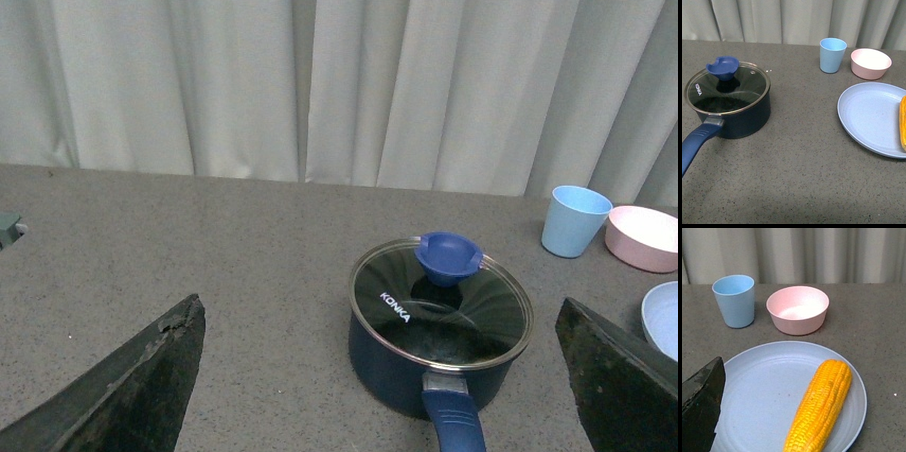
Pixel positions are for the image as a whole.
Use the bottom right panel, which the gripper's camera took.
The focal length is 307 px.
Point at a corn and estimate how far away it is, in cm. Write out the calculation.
Position in the image: (818, 412)
Endpoints: (798, 406), (835, 423)
Size in pixels = √((835 − 798)² + (423 − 406)²) = 41 px
True size ≈ 4.9 cm
Distance from the camera = focal length × true size ÷ size in pixels = 307 × 4.9 ÷ 41 = 36.7 cm
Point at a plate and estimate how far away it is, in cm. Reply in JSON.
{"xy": [756, 400], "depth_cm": 42.9}
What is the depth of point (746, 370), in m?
0.471
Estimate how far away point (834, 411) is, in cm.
37.6
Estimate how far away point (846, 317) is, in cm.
61.8
